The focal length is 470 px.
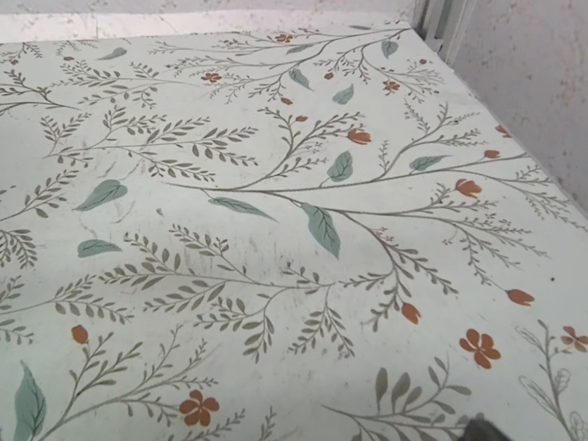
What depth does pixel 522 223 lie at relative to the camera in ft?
0.987

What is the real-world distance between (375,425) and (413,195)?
0.143m

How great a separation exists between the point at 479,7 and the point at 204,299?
408 millimetres

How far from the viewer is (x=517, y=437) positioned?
0.212 m

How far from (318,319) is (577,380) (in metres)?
0.114

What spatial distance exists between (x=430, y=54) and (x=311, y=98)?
144 millimetres

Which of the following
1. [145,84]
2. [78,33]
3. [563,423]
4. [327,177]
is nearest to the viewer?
[563,423]

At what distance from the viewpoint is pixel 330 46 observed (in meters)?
0.436

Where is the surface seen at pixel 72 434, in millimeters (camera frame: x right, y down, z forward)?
(-89, 79, 184)

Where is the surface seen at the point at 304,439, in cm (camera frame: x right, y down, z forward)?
(0.2, 8.0, 19.8)

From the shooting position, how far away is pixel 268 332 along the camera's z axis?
0.227 meters

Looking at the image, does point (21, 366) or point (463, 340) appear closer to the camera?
point (21, 366)

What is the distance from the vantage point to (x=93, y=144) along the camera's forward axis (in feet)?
0.998

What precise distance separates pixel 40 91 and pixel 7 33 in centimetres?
13.9

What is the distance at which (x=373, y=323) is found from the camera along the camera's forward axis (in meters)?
0.239

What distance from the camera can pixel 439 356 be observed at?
23.2 centimetres

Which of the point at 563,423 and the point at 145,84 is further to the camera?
the point at 145,84

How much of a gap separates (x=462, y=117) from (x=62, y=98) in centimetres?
30.7

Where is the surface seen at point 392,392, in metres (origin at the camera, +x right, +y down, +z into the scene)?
(0.040, 0.068, 0.217)

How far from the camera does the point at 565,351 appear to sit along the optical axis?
0.244 metres

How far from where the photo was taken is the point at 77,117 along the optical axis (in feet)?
1.054

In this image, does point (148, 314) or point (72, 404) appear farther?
point (148, 314)

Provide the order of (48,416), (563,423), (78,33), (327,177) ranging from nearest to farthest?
(48,416), (563,423), (327,177), (78,33)
